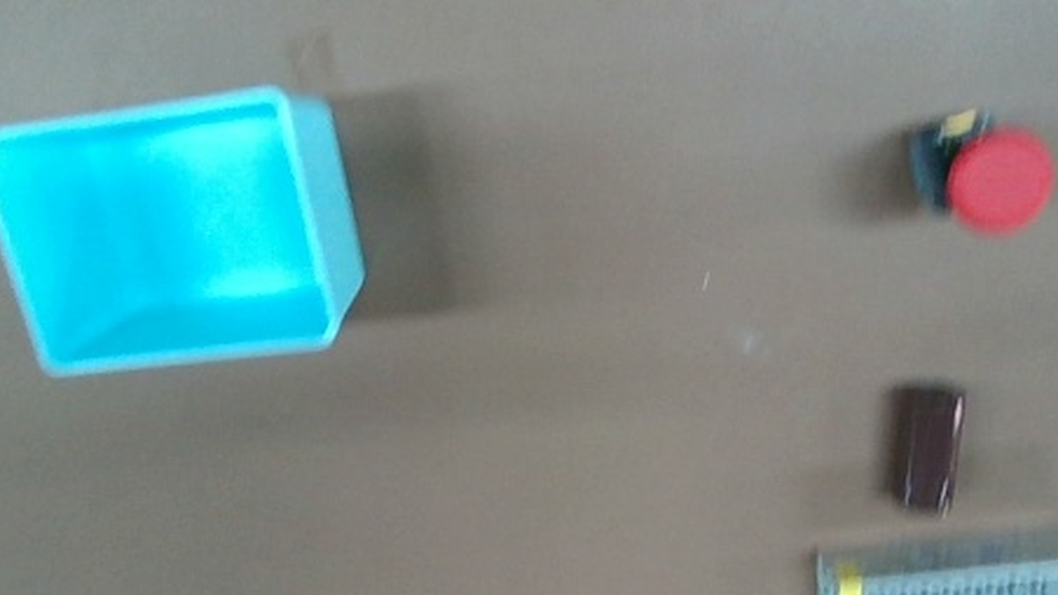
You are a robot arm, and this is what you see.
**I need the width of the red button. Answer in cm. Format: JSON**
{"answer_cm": 3.9}

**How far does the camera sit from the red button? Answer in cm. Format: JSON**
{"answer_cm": 34.7}

